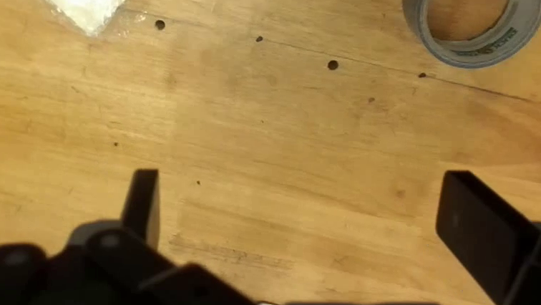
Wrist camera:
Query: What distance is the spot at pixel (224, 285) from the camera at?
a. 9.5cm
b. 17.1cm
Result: a
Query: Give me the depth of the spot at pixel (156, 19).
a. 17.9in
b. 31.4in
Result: a
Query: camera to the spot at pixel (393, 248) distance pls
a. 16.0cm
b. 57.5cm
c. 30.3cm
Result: b
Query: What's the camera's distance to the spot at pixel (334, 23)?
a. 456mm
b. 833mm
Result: a
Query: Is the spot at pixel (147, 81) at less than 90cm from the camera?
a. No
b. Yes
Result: b
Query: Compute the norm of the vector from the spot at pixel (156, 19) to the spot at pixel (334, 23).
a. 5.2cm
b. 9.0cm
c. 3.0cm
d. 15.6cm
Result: d
